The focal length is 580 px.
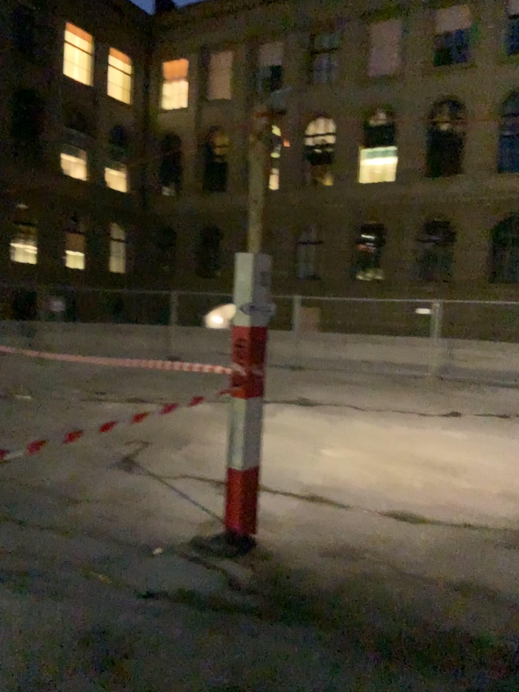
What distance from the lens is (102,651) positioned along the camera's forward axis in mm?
2688

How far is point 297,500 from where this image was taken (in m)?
4.81

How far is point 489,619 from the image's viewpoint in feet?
10.3

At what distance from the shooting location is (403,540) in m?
4.17

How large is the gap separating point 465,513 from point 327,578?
156cm

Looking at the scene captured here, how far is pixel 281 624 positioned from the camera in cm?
299

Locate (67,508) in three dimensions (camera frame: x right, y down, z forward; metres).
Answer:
(-1.50, 1.34, 4.56)

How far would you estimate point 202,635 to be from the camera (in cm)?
286

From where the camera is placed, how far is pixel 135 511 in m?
4.54

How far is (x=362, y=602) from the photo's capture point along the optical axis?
3230 mm

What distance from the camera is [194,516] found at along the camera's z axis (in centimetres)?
451

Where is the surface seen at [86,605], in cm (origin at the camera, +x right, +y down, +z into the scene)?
(-92, 142, 309)

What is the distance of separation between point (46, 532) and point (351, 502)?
7.80 ft

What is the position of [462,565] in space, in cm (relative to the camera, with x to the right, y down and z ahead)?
(134, 149, 382)

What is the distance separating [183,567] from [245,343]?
1491 millimetres
